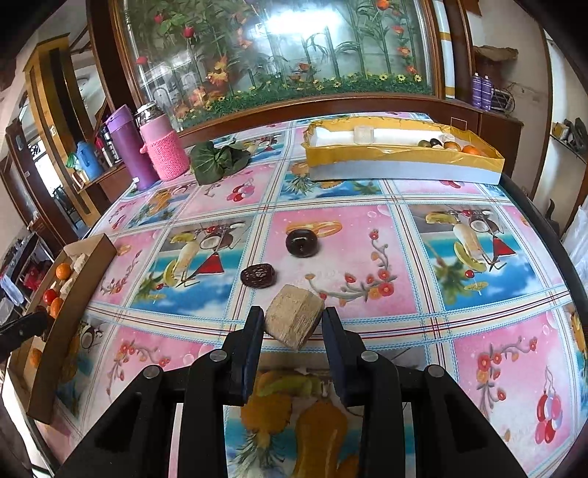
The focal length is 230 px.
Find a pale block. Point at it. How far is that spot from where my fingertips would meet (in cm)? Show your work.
Where the fingertips would meet: pixel (292, 316), depth ≈ 12.9 cm
Pale block: pixel (293, 320), depth ≈ 10.8 cm
Ahead = object depth - fingertip depth = 10.8 - 12.9 = -2.1 cm
Right of the fingertips ≈ 0.0 cm
Down from the fingertips ≈ -0.4 cm
Distance = √(ahead² + right² + down²) = √((-2.1)² + 0.0² + (-0.4)²) = 2.1 cm
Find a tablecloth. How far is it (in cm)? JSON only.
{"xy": [368, 257], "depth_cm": 18.0}
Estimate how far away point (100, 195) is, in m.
1.54
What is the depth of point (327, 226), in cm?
21.6
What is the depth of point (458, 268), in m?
0.15
